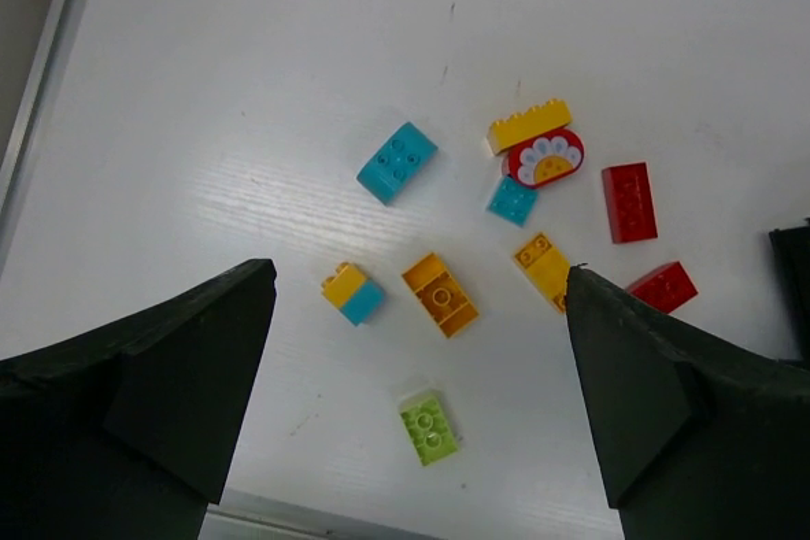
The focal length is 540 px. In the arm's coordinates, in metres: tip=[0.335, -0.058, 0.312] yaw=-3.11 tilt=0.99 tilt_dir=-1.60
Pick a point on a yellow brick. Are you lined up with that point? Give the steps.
Yellow brick: at (543, 118)
Going straight down, the gripper lands at: (402, 274)
Gap right in the picture ≈ 0.110 m
Gap up in the picture ≈ 0.125 m
Picture right, in the arm's axes = (cos(yaw), sin(yaw)) = (cos(-3.11), sin(-3.11)) = (-1.000, -0.032)
Picture up, in the arm's axes = (-sin(yaw), cos(yaw)) = (0.032, -1.000)
Move = gap right * picture right + gap up * picture up = 0.110 * (-1.000, -0.032) + 0.125 * (0.032, -1.000) = (-0.106, -0.129) m
Goal = tip + move = (0.335, -0.058) + (-0.106, -0.129) = (0.229, -0.187) m
Length of the move = sqrt((-0.106)^2 + (-0.129)^2) = 0.167 m
Lined up (within 0.02 m)? 0.167 >= 0.02, so no
